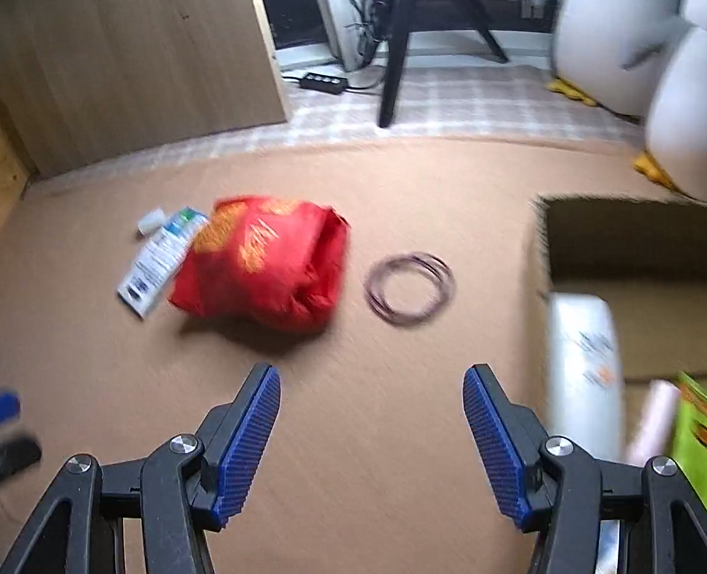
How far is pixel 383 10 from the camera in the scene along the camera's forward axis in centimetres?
31.5

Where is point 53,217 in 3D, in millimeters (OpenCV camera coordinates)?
(-462, -101, 440)

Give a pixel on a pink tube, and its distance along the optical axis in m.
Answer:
[651, 418], 0.151 m

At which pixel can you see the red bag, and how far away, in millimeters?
(264, 271), 229 millimeters

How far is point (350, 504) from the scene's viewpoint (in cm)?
19.1

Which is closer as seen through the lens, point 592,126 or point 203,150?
point 592,126

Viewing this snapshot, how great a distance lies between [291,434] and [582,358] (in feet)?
0.566

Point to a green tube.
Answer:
[697, 437]

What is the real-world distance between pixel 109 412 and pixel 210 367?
0.110 m

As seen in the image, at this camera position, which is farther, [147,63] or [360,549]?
[147,63]

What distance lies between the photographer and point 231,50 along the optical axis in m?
0.327

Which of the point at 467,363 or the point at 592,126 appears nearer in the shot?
the point at 467,363

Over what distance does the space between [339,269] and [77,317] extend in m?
0.289

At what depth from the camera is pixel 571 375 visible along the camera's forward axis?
6.56 inches

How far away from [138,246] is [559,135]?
1.400 ft

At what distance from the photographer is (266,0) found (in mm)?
383

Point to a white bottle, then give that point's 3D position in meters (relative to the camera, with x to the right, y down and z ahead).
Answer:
(583, 357), at (0.119, 0.038, 0.169)

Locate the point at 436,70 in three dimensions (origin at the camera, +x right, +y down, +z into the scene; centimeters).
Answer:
(9.6, -25.4, 38.7)

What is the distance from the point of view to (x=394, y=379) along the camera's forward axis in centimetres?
22.3

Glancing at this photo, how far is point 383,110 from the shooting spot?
340 millimetres

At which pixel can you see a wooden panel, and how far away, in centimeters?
(123, 32), 31.1 centimeters

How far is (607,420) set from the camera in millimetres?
149

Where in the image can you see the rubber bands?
(410, 288)
